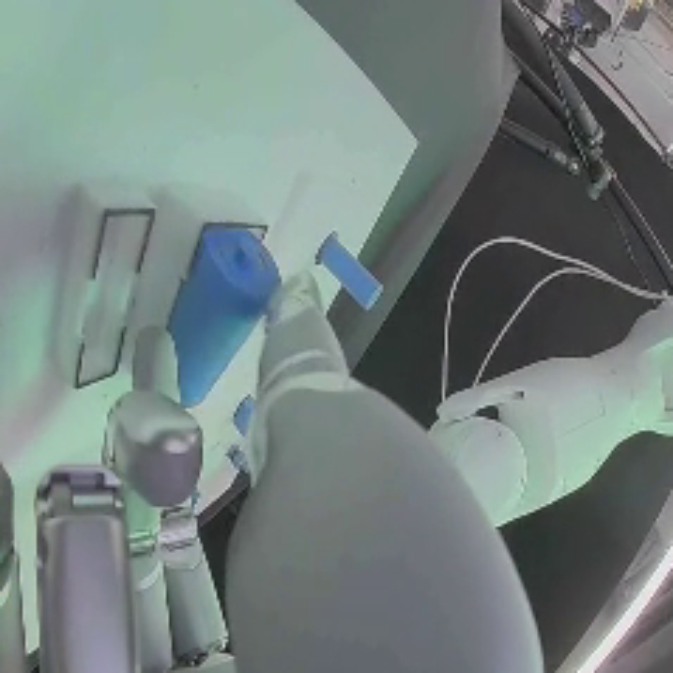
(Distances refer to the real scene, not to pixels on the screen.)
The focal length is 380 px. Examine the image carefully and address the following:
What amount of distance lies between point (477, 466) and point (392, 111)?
24.0cm

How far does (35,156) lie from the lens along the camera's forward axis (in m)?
0.07

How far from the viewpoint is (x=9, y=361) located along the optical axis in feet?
0.28

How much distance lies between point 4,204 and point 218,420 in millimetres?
219

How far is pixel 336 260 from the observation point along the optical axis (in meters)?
0.24

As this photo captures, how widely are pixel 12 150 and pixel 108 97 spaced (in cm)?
2.8

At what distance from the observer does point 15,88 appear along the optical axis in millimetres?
59

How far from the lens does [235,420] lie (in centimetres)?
28.8

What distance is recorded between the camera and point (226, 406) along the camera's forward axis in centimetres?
26.7

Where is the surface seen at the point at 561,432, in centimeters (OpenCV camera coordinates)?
(22.4, 6.3, 34.2)

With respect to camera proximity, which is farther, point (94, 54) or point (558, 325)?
point (558, 325)

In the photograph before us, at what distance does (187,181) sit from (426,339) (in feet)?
2.07

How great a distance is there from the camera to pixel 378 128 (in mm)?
238

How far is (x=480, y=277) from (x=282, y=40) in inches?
24.60

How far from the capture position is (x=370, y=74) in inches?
7.68

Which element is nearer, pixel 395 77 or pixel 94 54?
pixel 94 54

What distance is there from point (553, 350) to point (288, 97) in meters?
0.66

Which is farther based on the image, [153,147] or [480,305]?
[480,305]

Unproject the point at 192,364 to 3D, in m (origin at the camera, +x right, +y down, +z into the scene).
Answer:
(-0.054, 0.008, 0.136)

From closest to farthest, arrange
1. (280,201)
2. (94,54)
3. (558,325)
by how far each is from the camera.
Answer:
1. (94,54)
2. (280,201)
3. (558,325)

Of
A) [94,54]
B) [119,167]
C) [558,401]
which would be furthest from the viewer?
[558,401]

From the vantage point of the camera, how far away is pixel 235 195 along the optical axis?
152mm

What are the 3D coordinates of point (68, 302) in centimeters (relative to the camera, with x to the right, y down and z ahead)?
(-8.1, -1.2, 9.8)
